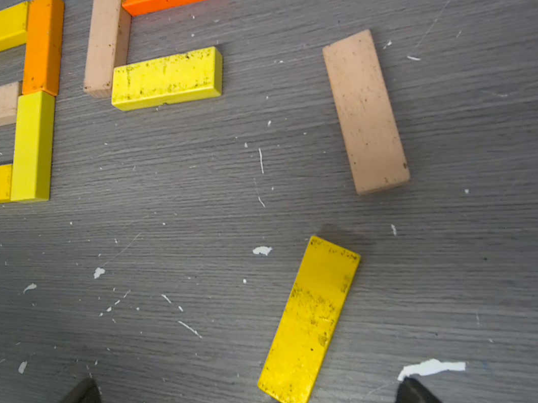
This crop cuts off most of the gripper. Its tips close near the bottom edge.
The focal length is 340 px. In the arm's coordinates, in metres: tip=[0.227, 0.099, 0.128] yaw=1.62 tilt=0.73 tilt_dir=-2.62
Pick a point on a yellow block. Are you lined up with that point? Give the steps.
Yellow block: pixel (308, 323)
Where the gripper would land if it went straight down: (329, 328)
Offset right in the picture: about -0.012 m
Offset up in the picture: about 0.002 m
Picture right, in the arm's axes = (cos(yaw), sin(yaw)) = (cos(1.62), sin(1.62)) = (-0.049, 0.999)
Picture up, in the arm's axes = (-sin(yaw), cos(yaw)) = (-0.999, -0.049)
Move = offset right * picture right + offset up * picture up = -0.012 * (-0.049, 0.999) + 0.002 * (-0.999, -0.049) = (-0.001, -0.012) m
New position = tip + move = (0.227, 0.099) + (-0.001, -0.012) = (0.226, 0.087) m
Length of the move = sqrt((-0.001)^2 + (-0.012)^2) = 0.012 m
Lined up (within 0.02 m)? 0.012 < 0.02, so yes
